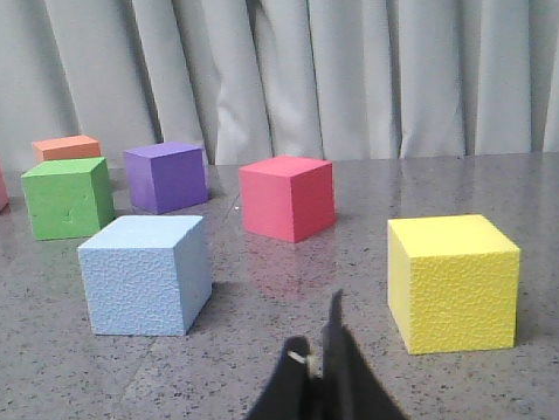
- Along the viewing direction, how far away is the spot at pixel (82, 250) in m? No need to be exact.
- Around 0.35 m
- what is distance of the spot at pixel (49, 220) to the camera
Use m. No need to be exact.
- Around 0.54 m
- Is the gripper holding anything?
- No, the gripper isn't holding anything.
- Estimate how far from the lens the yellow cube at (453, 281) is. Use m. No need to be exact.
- Around 0.30 m
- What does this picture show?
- Several solid-colored blocks are spread out on a speckled dark surface in front of a pale curtain, with a dark gripper at the bottom edge.
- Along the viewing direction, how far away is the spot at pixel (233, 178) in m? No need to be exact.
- Around 0.73 m
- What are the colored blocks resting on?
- A speckled dark countertop
